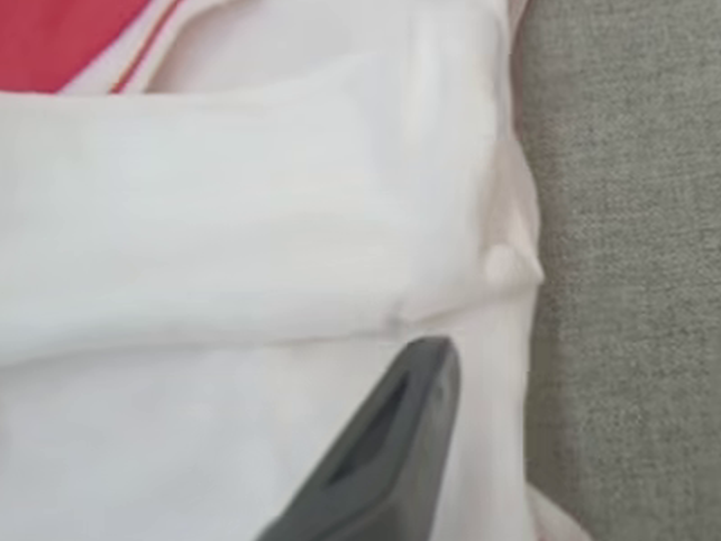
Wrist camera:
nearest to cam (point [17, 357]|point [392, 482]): Point [392, 482].
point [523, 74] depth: 16.5 cm.
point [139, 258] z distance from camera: 15.2 cm.
